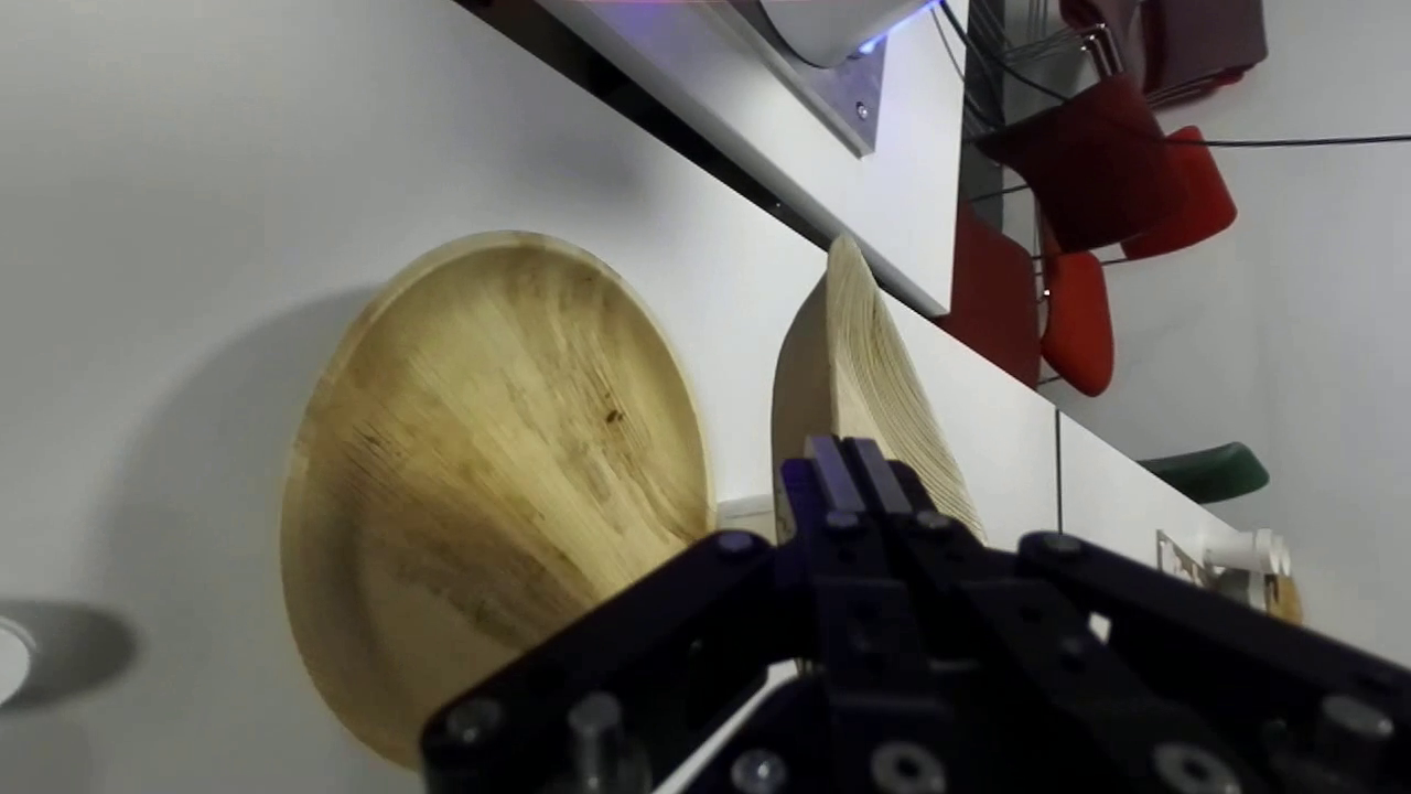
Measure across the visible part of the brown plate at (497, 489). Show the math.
True size: about 22.8 cm
Opposite edges: (287, 613), (654, 323)
Size in pixels = sqrt((654 - 287)^2 + (613 - 323)^2) = 468 px
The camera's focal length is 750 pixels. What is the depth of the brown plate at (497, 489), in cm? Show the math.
Distance = focal length * true size / size in pixels = 750 * 22.8 / 468 = 36.5 cm
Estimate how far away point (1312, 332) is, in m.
2.149
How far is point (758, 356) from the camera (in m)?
0.557
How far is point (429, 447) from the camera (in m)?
0.337
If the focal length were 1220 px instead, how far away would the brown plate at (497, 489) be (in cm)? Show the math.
Distance = focal length * true size / size in pixels = 1220 * 22.8 / 468 = 59.4 cm
